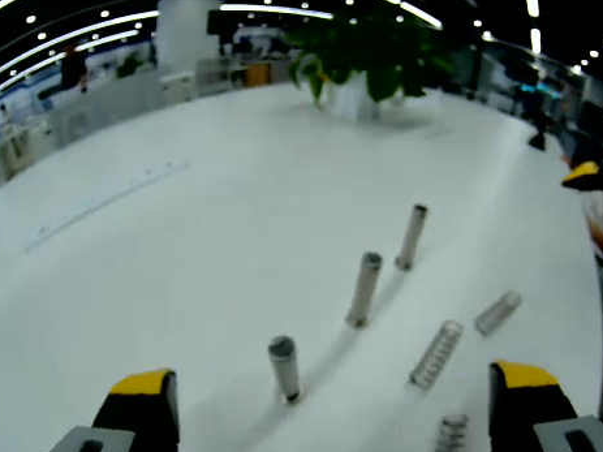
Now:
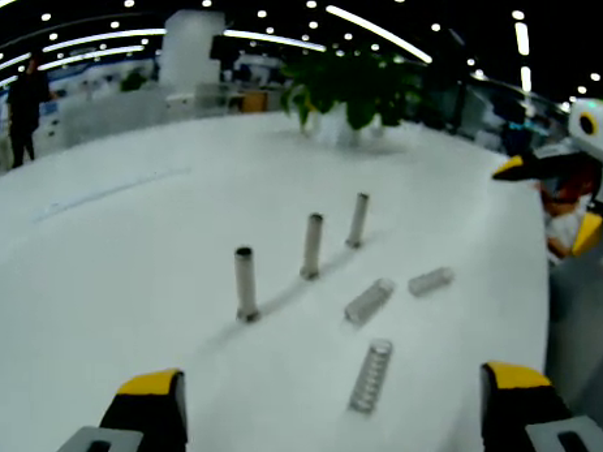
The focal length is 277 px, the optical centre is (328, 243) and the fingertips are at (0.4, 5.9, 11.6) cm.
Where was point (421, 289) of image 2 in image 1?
[489, 327]
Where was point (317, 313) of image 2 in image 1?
[372, 372]
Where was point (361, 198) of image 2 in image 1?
[417, 212]
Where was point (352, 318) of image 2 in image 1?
[417, 381]
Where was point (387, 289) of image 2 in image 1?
[454, 335]
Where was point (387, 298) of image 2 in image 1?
[454, 345]
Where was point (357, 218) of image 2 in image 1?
[410, 236]
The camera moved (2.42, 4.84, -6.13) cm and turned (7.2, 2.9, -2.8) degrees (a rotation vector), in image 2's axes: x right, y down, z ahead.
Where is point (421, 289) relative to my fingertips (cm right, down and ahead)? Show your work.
In image 1: (489, 327)
Lens distortion: too large to triangulate
Depth by eye ≈ 23.6 cm
Right of the camera ≈ 8.3 cm
Down from the camera ≈ 4.1 cm
From the fingertips = (right, down, depth) − fingertips = (8.3, 4.1, 23.6) − (0.4, 5.9, 11.6) = (7.9, -1.8, 12.0) cm
Between the fingers? no
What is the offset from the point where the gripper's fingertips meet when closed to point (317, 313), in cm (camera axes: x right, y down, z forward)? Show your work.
In image 1: (372, 372)
Lens distortion: too large to triangulate
Depth by eye ≈ 20.7 cm
Right of the camera = (x − centre x) × depth / focal length = (317 − 328) × 20.7 / 277 = -0.8 cm
Down from the camera = (y − centre y) × depth / focal length = (313 − 243) × 20.7 / 277 = 5.2 cm
From the fingertips = (right, down, depth) − fingertips = (-0.8, 5.2, 20.7) − (0.4, 5.9, 11.6) = (-1.2, -0.7, 9.1) cm
Between the fingers? no
